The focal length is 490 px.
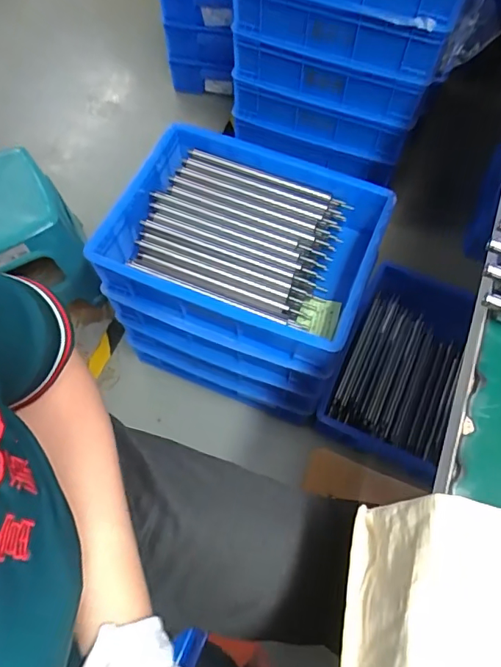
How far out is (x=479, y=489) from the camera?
0.271 m

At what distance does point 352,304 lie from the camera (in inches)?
27.42

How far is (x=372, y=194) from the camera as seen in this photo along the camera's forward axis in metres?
0.770

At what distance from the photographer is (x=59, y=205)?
3.086ft

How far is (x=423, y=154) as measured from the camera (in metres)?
1.274

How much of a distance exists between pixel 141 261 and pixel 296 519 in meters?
0.487

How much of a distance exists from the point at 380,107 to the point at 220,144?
1.136ft

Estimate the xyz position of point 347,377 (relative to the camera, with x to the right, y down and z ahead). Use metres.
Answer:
(0.199, 0.090, 1.008)

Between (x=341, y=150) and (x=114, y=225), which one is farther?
(x=341, y=150)

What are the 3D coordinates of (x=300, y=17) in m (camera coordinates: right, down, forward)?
(0.087, -0.559, 0.844)

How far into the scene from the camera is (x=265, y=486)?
44.1cm

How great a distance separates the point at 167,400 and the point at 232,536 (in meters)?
0.697

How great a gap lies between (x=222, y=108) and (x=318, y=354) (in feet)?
3.319

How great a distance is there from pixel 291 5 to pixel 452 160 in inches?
25.86

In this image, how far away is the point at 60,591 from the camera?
22.5 cm

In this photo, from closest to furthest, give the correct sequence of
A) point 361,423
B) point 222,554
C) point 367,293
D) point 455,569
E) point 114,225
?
1. point 455,569
2. point 222,554
3. point 114,225
4. point 361,423
5. point 367,293

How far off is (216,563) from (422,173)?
1.191 metres

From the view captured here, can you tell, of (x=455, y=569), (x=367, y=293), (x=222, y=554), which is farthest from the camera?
(x=367, y=293)

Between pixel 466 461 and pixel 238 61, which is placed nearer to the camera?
pixel 466 461

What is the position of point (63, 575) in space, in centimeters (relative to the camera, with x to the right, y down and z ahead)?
(-8.5, 11.1, 23.0)

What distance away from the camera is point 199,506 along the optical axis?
41.3cm

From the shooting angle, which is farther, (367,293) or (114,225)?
(367,293)

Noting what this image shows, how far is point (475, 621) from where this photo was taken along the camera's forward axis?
26.0cm
